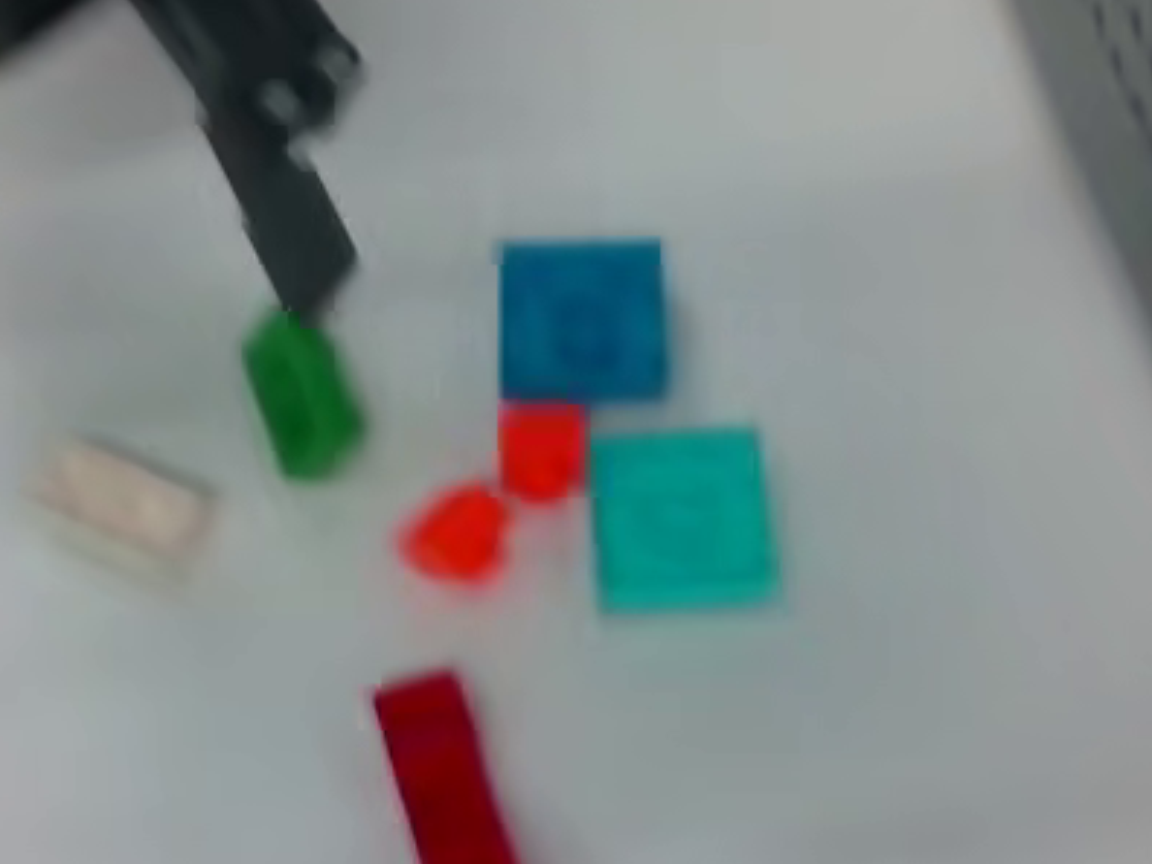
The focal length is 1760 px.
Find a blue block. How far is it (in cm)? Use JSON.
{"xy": [580, 301], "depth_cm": 33.9}
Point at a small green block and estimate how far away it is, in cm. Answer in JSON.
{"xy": [306, 408], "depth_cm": 33.3}
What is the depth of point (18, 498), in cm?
33.9
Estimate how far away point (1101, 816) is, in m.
0.301
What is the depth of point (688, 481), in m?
0.322
